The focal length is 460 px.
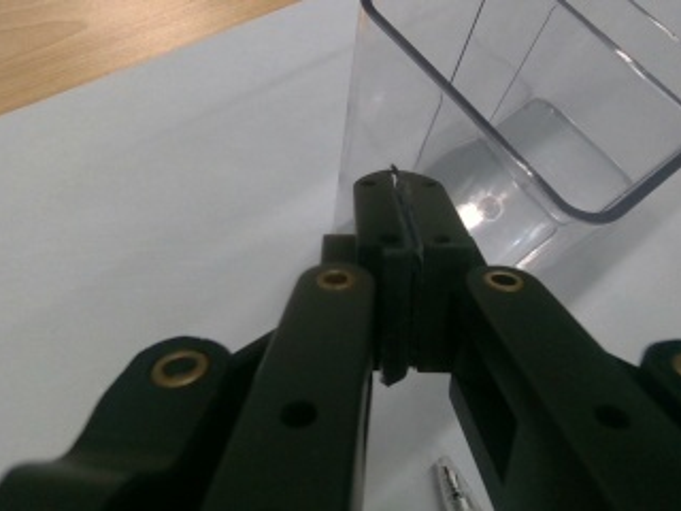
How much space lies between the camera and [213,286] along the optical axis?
165 mm

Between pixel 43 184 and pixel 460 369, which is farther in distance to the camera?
pixel 43 184

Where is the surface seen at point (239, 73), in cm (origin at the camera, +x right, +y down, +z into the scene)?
(-4.4, -8.0, 20.5)

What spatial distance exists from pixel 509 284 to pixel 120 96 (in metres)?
0.181

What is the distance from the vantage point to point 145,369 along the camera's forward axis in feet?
0.212

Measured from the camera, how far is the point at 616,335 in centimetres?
16.7

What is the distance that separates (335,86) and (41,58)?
0.466 feet

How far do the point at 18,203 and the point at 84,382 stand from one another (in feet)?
0.240

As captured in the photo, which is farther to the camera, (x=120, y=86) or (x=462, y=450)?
(x=120, y=86)

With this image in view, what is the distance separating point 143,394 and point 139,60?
0.707 ft

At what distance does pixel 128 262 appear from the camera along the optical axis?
166 mm

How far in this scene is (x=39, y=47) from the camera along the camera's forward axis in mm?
227

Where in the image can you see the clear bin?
(550, 118)

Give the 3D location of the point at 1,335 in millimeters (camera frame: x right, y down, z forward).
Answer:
(-109, 26, 153)

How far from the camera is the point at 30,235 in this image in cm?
16.8

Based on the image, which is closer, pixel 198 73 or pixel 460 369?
pixel 460 369

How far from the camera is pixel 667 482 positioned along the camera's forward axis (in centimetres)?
4.4

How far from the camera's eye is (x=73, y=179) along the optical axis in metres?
0.178
